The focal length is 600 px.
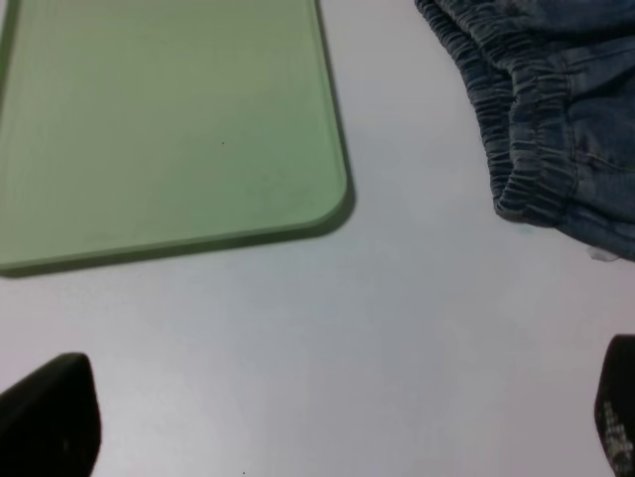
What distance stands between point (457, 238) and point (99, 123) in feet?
0.840

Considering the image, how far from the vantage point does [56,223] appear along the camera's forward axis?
0.388m

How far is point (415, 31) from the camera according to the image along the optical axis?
45.4 centimetres

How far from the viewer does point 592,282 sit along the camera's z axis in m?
0.349

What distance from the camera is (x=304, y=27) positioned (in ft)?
1.501

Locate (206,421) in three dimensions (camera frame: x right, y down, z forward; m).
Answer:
(-0.059, 0.101, 0.326)

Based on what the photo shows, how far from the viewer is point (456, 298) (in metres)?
0.350

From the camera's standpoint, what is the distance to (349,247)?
37.0cm

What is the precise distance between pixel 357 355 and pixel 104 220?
0.182 metres

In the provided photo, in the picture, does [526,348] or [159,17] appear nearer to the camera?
[526,348]

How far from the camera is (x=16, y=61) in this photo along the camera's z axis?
45.0cm

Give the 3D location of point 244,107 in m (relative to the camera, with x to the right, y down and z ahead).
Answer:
(-0.050, -0.087, 0.423)

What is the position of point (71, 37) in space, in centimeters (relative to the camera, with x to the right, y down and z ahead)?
(-18.3, -14.7, 45.8)

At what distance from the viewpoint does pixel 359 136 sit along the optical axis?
41.0 cm

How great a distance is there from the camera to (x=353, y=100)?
1.395 ft

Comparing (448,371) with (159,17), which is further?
(159,17)

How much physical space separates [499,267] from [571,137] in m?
0.085

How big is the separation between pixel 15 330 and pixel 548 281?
313 mm

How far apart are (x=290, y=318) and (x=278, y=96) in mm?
164

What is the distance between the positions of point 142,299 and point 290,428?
0.118 m
